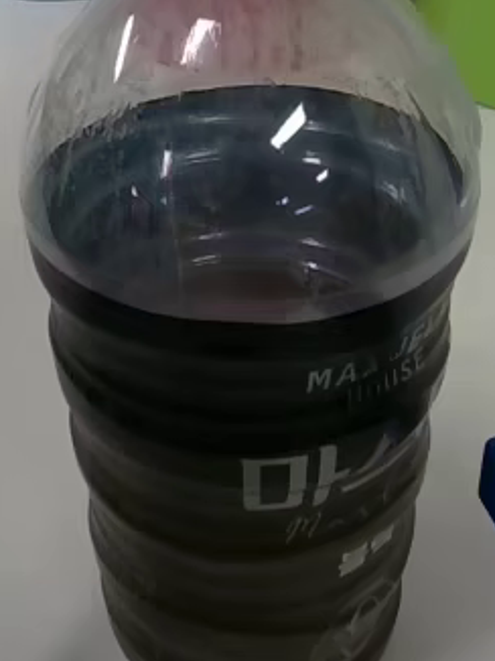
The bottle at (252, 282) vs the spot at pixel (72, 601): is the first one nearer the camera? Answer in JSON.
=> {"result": true}
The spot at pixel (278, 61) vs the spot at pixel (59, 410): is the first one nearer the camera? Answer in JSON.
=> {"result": true}
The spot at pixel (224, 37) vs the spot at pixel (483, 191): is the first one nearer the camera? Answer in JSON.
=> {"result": true}
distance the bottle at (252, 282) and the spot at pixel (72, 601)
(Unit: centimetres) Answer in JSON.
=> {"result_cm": 13.2}
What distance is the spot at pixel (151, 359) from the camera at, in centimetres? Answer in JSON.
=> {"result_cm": 10.8}
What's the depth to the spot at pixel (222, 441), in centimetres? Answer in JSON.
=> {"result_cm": 11.5}
